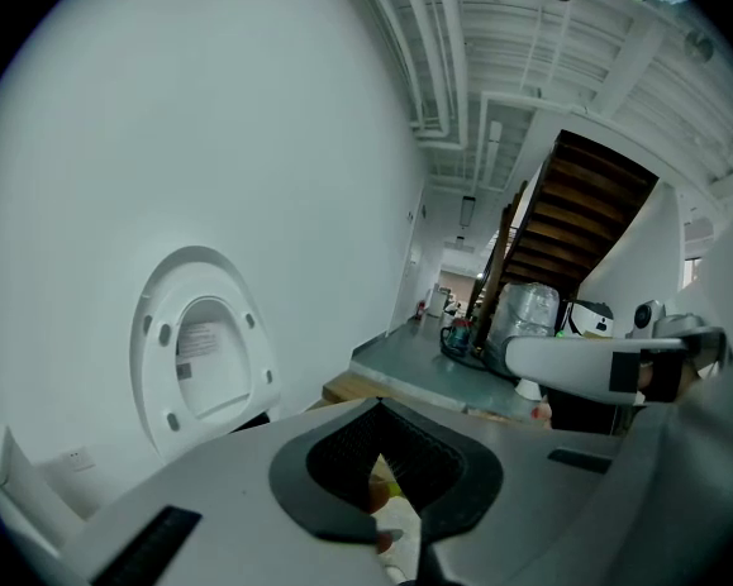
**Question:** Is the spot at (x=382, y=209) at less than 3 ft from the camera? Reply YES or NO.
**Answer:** NO.

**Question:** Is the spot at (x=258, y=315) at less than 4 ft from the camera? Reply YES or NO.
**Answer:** YES.

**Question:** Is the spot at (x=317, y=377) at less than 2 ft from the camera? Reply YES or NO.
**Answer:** NO.

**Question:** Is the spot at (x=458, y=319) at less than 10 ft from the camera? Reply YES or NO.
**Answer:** YES.

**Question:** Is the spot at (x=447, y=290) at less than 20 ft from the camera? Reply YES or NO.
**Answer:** YES.

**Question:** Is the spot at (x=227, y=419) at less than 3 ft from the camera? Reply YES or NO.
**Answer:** YES.

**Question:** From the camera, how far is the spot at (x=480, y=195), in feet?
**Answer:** 8.3 ft.

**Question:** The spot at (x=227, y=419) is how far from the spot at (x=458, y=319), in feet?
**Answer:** 9.1 ft.

